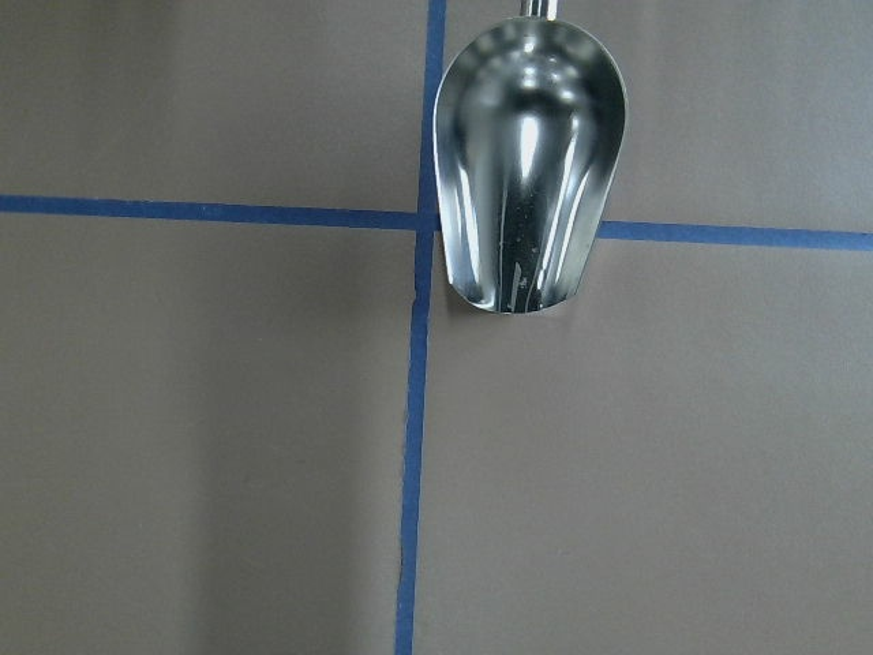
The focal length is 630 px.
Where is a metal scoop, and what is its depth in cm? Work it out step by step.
Position in the image: (528, 115)
Endpoints: (435, 156), (617, 156)
Size in pixels = 617 − 435 = 182 px
True size ≈ 9.2 cm
Distance from the camera = focal length × true size ÷ size in pixels = 630 × 9.2 ÷ 182 = 31.8 cm
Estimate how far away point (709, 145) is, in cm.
35.6
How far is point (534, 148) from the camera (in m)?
0.327
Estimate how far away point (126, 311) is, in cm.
35.9
